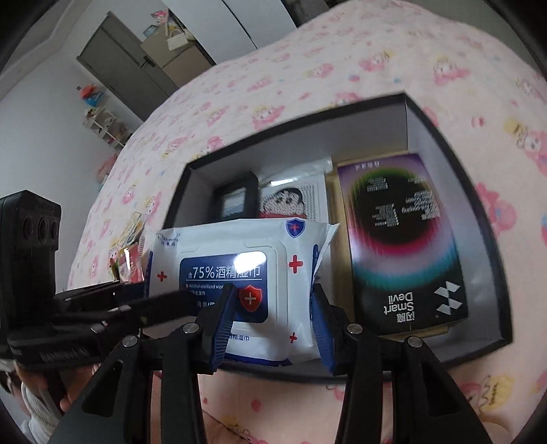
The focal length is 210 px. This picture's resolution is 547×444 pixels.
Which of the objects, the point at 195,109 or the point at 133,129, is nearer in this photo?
the point at 195,109

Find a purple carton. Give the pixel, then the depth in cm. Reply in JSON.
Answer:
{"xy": [403, 246], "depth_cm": 15.8}

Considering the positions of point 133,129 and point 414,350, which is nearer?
point 414,350

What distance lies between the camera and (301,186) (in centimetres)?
23.9

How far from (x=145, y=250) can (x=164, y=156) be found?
311 millimetres

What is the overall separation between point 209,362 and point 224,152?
9.51 inches

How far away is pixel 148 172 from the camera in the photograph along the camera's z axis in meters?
0.565

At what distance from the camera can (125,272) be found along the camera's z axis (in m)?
0.373

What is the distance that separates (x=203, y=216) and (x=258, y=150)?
0.119 metres

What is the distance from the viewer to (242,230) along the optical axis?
13.3 centimetres

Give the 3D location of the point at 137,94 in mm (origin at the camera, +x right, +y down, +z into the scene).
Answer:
(-1748, -1827, 1897)

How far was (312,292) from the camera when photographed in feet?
0.353

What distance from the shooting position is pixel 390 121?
184mm

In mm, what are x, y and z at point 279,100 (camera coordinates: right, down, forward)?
(21, -307, 418)

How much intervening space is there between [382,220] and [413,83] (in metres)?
0.298

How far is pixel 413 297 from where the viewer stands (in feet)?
0.445

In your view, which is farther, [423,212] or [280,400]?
[280,400]

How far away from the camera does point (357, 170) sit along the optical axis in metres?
0.213
